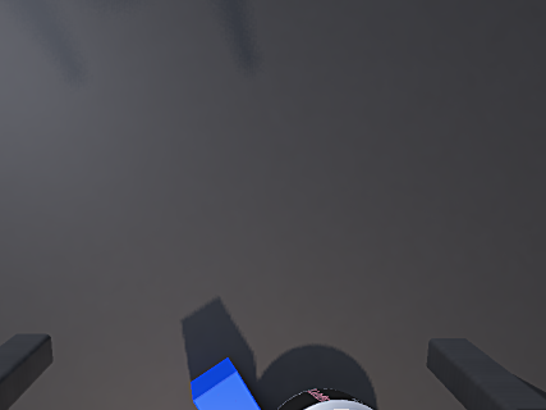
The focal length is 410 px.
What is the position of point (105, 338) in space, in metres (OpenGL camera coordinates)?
(-0.106, -0.085, -0.242)

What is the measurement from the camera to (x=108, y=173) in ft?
0.860

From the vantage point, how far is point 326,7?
322 millimetres

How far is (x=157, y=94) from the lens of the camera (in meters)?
0.280

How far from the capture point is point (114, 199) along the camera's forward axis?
26.0cm

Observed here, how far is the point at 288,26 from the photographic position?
0.312m

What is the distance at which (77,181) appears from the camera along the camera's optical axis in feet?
0.842

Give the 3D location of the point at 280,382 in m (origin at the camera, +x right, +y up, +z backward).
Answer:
(0.005, -0.117, -0.262)

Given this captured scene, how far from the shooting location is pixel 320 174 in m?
0.296

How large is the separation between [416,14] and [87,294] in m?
0.313

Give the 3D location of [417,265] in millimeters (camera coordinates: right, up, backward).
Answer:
(101, -44, -299)

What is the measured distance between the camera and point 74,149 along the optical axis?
10.24 inches

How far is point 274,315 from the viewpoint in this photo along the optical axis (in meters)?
0.269

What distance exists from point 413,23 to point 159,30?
190mm
